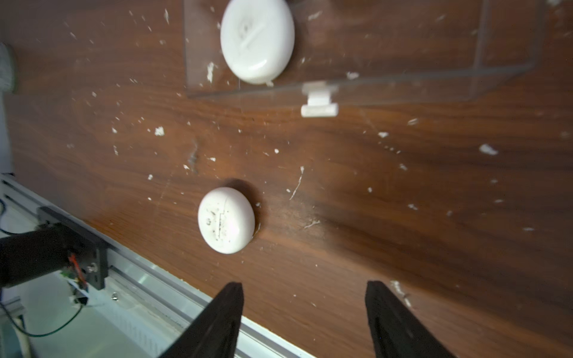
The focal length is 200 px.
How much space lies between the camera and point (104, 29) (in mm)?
235

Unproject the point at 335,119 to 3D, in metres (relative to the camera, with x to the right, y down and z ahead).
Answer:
(0.027, -0.037, 0.133)

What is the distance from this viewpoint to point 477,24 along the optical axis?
10.0 centimetres

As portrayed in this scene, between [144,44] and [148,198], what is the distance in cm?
15.3

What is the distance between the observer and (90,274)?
28.3cm

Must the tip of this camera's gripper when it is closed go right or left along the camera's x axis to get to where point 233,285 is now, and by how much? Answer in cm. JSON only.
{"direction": "left", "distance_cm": 2.8}

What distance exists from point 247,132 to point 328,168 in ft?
0.237

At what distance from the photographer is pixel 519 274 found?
3.99 inches

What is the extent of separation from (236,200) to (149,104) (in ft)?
0.502

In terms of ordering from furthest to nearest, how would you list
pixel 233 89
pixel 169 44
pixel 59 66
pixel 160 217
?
pixel 59 66, pixel 160 217, pixel 169 44, pixel 233 89

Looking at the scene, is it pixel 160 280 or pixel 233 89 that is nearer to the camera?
pixel 233 89

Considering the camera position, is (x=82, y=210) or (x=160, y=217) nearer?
(x=160, y=217)

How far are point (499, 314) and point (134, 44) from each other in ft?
1.193

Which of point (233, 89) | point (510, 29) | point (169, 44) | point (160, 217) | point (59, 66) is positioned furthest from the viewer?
point (59, 66)

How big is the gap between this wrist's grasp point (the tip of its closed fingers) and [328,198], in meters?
0.063

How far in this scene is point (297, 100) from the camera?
5.55 inches

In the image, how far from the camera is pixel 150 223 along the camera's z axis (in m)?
0.231

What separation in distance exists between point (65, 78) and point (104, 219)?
0.655 feet

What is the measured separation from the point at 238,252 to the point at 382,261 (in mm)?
119

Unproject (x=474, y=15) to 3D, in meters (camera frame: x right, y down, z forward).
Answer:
(0.089, -0.077, 0.100)

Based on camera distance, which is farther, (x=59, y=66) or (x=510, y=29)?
(x=59, y=66)

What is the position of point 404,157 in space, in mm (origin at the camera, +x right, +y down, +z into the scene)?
(64, -13, 119)

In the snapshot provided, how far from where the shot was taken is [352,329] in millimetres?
141

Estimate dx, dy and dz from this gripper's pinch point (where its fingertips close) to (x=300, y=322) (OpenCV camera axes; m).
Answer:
(0.003, 0.055, 0.063)

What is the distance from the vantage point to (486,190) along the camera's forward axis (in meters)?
0.104

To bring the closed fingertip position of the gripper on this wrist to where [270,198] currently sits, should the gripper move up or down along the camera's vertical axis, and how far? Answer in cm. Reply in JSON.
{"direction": "up", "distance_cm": 3.7}

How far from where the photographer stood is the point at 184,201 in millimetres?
203
